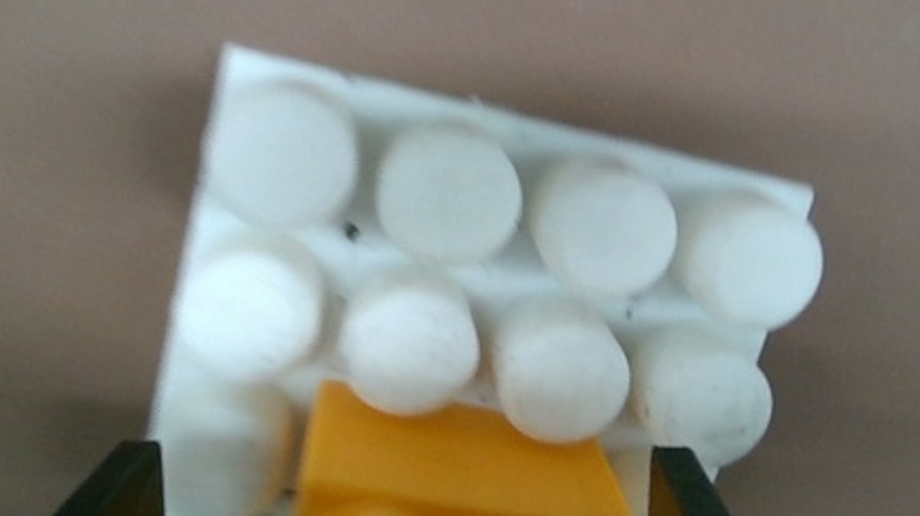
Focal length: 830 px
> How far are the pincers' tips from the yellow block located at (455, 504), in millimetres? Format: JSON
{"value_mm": 21}
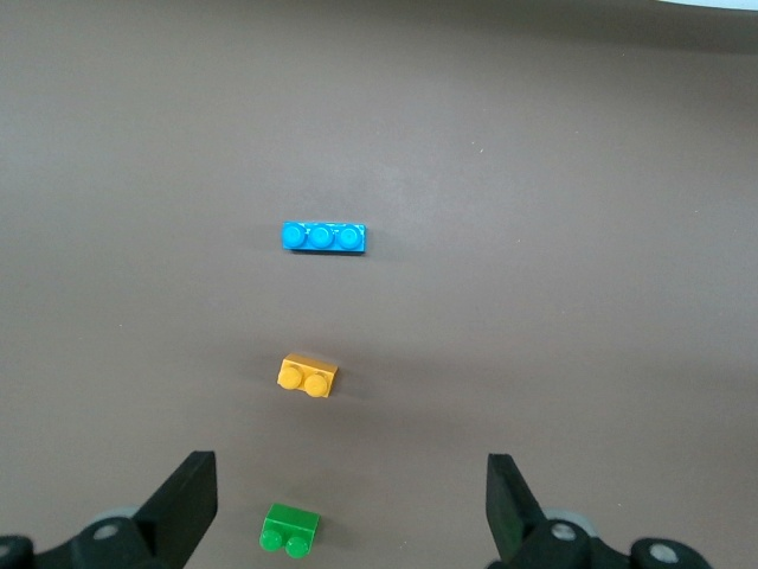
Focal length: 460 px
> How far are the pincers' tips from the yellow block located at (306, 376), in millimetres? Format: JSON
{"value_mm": 380}
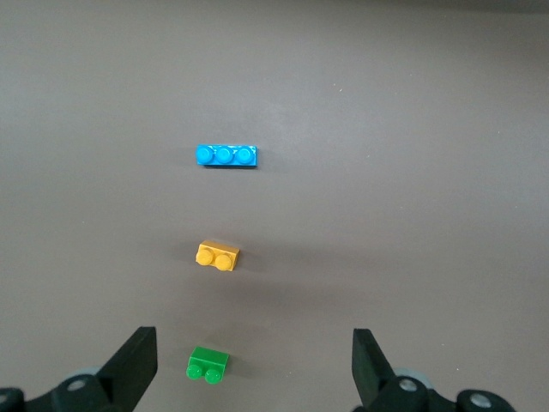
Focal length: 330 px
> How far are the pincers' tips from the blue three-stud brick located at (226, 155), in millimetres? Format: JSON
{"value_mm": 391}
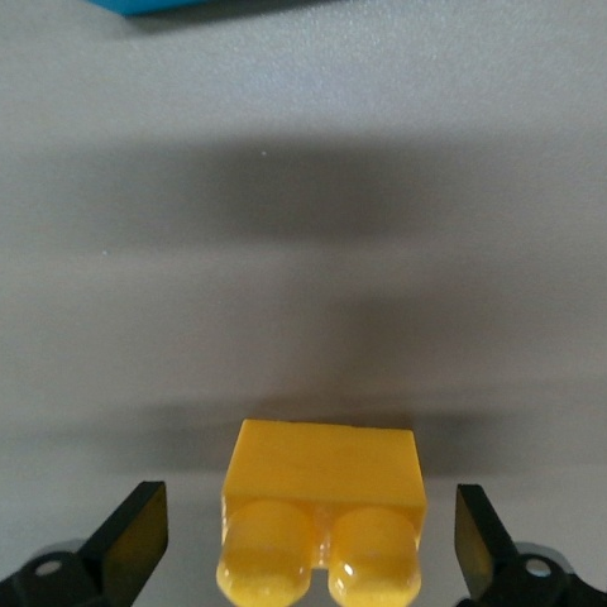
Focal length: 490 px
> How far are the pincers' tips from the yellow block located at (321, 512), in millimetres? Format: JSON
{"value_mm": 19}
